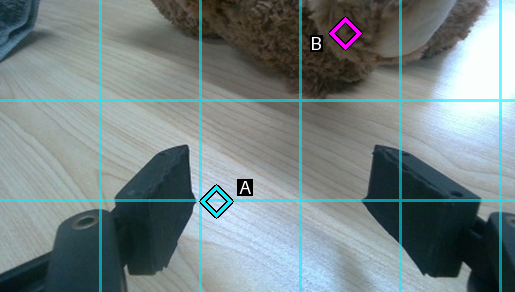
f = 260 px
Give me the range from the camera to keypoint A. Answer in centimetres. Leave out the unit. 14.2
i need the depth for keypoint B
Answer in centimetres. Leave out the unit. 15.1
